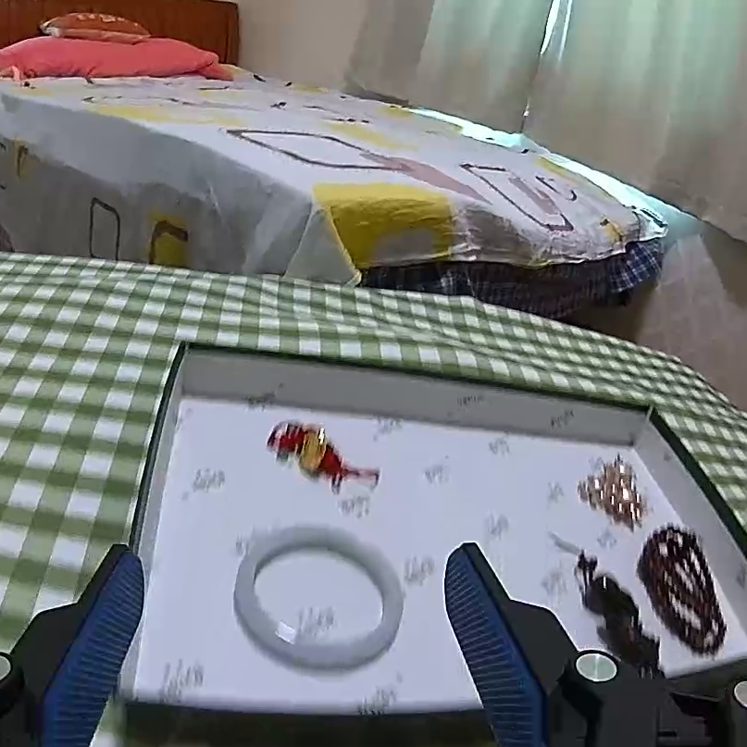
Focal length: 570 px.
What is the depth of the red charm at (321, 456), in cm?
30.4
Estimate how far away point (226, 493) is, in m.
0.27
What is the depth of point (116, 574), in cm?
10.0
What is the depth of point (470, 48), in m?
1.57
